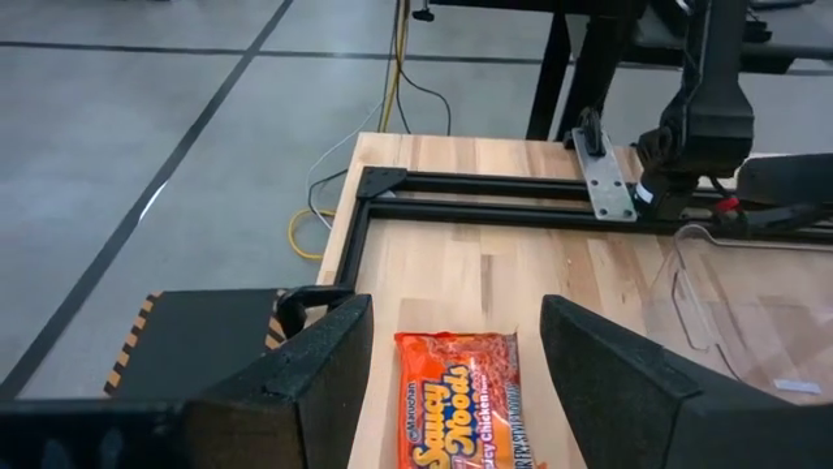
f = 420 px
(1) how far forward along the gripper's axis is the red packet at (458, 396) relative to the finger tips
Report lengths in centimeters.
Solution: Something like 19.3 cm.
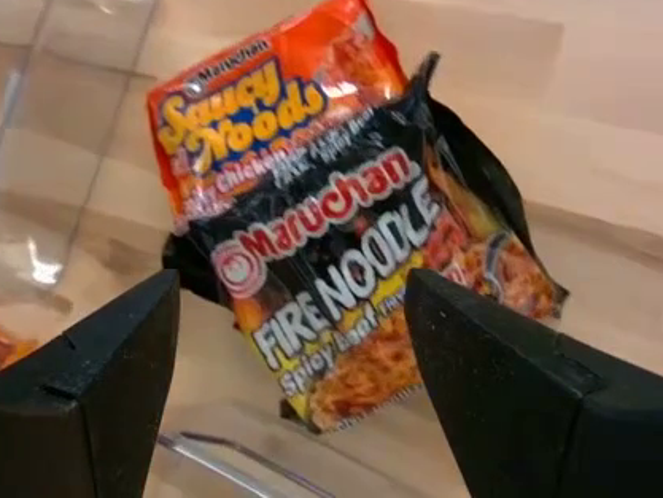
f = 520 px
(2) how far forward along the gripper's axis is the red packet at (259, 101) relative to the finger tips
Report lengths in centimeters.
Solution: Something like 15.8 cm.
